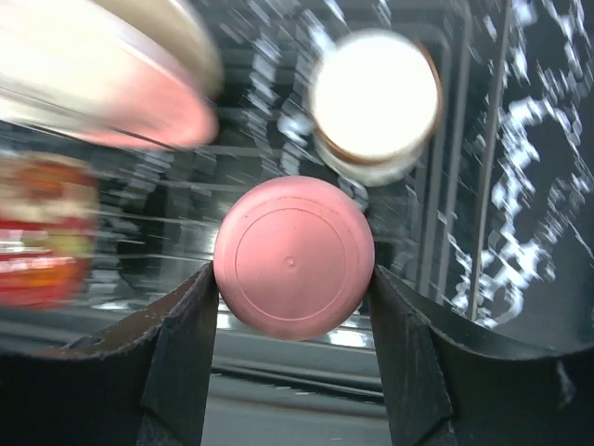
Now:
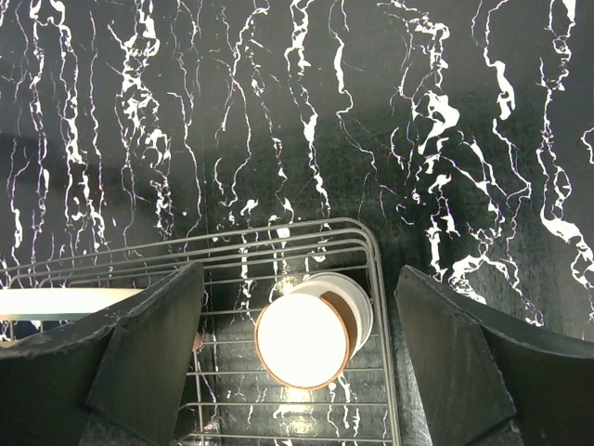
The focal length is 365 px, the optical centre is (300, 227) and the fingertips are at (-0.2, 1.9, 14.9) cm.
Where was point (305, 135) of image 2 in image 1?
out of view
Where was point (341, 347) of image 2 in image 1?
[428, 111]
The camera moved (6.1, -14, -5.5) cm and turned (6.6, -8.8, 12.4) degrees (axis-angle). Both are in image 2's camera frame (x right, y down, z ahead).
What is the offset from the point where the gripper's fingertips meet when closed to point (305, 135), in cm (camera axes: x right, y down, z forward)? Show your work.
In image 1: out of view, so can't triangulate
Depth by eye: about 37.0 cm
Right of the camera = (x - centre x) * depth / focal length = (305 - 300) * 37.0 / 365 = 0.5 cm
Down from the camera = (y - centre y) * depth / focal length = (135 - 227) * 37.0 / 365 = -9.3 cm
Offset = (right, down, depth) - fingertips = (0.5, -9.3, 37.0) - (-0.2, 1.9, 14.9) = (0.7, -11.2, 22.1) cm
Between the fingers? no
